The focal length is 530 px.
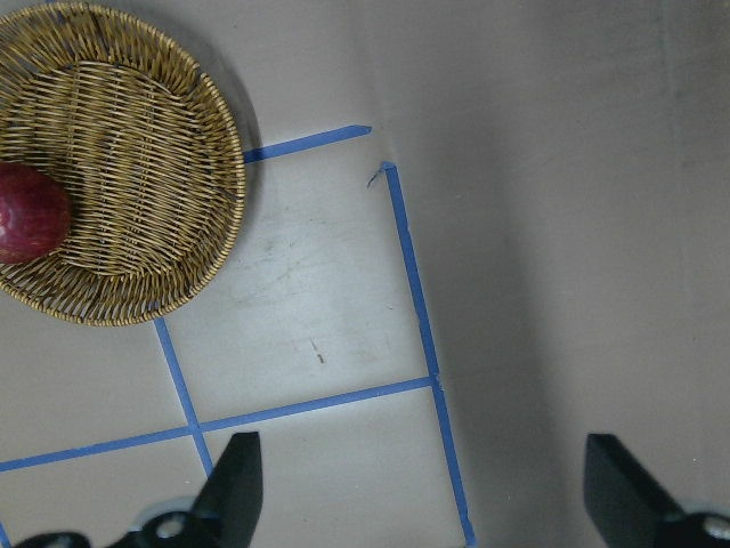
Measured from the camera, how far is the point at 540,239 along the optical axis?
0.46m

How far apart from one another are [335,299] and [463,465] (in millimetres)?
206

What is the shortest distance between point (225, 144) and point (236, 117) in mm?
33

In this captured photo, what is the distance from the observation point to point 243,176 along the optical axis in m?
0.41

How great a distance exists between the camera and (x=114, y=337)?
18.96 inches

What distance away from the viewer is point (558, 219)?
45.6 centimetres

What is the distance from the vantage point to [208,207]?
44.6cm

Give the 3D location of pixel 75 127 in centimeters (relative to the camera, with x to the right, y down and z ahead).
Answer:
(-24.1, -11.9, 43.0)

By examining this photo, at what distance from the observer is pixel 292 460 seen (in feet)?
1.68

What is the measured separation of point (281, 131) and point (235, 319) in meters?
0.17

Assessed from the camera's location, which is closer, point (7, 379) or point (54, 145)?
point (54, 145)

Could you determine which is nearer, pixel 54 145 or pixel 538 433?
pixel 54 145

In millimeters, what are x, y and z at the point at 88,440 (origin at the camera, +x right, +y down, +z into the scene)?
(-271, 161, 506)

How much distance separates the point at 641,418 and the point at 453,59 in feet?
1.22

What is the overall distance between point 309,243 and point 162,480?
278 millimetres

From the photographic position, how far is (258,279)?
0.47 metres

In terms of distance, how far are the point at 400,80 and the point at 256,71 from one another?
0.12 meters

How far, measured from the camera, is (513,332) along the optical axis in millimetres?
480

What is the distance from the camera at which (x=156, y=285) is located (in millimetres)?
455

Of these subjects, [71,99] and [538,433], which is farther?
[538,433]

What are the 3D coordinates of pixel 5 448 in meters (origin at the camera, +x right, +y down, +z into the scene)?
(-0.353, 0.169, 0.507)
